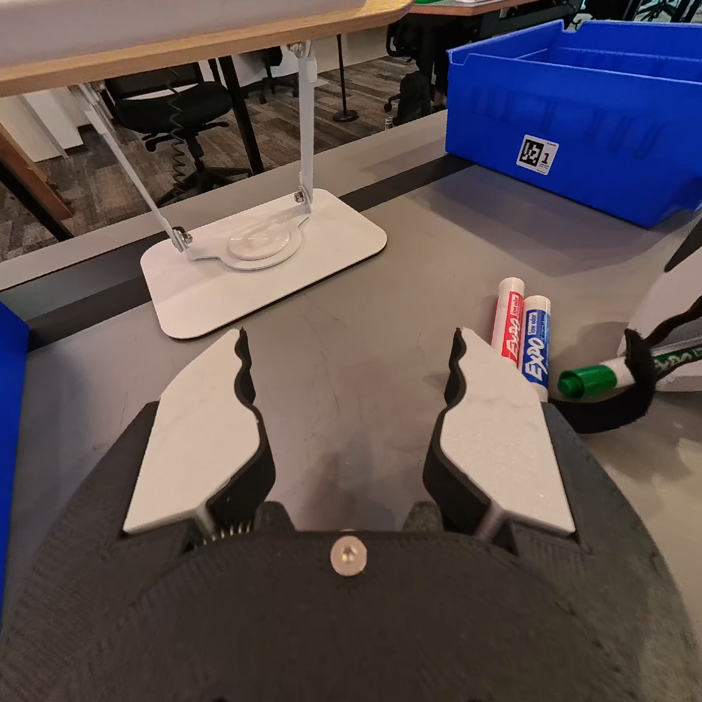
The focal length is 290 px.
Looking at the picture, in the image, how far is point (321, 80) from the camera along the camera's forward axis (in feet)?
11.913

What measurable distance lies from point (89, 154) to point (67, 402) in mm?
3698

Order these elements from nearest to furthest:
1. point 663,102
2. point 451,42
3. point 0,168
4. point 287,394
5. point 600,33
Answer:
point 287,394, point 663,102, point 600,33, point 0,168, point 451,42

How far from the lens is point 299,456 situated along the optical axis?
178 millimetres

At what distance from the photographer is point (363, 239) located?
30.0cm

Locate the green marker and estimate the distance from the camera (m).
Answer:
(592, 378), 0.168 m

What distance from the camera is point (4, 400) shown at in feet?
0.657

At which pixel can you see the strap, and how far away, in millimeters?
[623, 406], 140 millimeters

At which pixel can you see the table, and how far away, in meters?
[342, 380], 0.207 meters

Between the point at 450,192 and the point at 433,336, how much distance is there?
8.85 inches

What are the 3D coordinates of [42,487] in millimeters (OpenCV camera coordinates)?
(-186, 82, 178)

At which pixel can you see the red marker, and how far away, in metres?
(507, 319), 0.204 metres

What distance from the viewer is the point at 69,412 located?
8.20 inches

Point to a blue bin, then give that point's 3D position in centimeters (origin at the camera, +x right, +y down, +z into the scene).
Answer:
[569,125], at (21.0, -21.6, 28.2)

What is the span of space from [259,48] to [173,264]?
0.199m

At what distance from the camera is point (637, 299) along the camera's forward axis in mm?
229

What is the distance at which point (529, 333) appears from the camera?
19.7 centimetres

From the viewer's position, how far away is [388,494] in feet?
0.529

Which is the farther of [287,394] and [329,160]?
[329,160]

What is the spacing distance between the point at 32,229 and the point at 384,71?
13.364 feet

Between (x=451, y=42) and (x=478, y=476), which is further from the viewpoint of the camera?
(x=451, y=42)

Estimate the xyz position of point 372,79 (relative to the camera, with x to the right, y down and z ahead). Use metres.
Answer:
(0.255, -3.231, 3.505)
